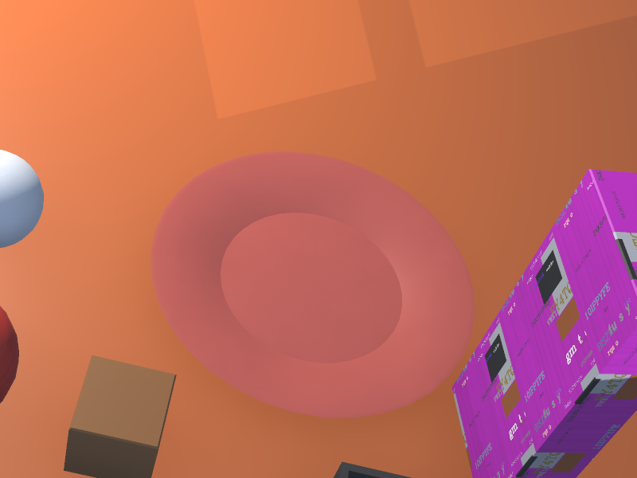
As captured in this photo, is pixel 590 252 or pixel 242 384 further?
pixel 242 384

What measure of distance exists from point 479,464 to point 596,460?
0.083 meters

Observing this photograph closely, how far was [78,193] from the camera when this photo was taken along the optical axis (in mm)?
663

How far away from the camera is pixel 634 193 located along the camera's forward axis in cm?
48.9

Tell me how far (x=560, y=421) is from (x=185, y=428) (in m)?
0.200

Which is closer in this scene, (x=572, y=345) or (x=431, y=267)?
(x=572, y=345)

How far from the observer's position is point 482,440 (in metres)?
0.590

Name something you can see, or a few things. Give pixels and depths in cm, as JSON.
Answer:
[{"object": "plate", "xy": [312, 284], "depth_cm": 65.6}]

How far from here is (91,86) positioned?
725 mm

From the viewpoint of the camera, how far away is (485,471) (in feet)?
1.914

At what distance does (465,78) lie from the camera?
82.9 centimetres

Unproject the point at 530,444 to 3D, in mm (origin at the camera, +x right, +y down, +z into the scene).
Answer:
(106, 103, 533)

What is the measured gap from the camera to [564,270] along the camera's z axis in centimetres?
50.9

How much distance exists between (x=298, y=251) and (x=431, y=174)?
0.134m

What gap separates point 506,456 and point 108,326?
232mm

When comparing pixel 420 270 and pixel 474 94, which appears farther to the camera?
pixel 474 94

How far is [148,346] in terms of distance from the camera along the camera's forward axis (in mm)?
604

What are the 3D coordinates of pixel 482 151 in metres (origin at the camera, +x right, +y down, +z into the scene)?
(0.120, -0.064, 0.779)
